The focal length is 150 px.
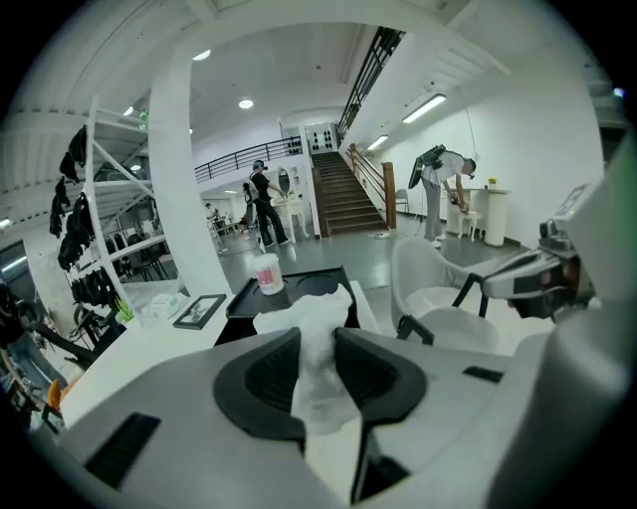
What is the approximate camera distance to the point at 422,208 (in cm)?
329.9

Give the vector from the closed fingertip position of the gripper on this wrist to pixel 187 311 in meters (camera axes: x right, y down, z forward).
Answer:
(-0.416, 0.127, 0.252)

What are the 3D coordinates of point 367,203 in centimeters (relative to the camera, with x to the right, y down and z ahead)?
(117.4, -122.1, 341.4)

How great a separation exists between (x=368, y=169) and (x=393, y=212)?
58.55 inches

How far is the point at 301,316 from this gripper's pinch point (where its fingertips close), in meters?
0.022

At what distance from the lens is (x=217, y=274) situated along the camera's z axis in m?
1.095

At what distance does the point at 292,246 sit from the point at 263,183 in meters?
1.262

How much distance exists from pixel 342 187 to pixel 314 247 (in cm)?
237.0

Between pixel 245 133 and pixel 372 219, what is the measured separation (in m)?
5.929

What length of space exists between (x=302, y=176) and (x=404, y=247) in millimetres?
4575

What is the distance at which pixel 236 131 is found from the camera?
14.741 ft

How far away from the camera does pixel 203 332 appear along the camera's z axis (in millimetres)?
297

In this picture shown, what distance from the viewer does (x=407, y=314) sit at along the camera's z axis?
44.2 centimetres

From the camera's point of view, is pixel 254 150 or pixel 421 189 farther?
pixel 254 150

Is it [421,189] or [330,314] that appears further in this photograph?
[421,189]

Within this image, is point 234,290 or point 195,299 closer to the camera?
point 195,299

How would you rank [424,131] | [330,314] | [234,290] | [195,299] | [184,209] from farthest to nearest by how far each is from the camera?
1. [424,131]
2. [234,290]
3. [184,209]
4. [195,299]
5. [330,314]

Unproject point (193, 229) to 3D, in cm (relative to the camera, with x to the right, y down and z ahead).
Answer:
(-90.7, -18.0, 89.6)

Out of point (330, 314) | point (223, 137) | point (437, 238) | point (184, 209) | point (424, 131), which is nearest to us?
point (330, 314)

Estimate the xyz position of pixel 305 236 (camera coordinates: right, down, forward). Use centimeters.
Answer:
(-29.5, -38.0, 316.4)

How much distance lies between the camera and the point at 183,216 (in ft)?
2.686

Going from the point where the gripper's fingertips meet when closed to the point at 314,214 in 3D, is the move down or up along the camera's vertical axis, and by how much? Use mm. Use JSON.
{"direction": "up", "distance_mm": 807}

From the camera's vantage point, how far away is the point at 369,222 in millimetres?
3049

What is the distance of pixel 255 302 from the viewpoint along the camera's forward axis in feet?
0.936

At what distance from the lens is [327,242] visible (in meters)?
2.637

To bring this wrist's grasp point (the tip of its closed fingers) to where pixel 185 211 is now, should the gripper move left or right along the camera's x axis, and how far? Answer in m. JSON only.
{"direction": "left", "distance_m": 0.940}

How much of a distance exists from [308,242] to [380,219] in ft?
5.436
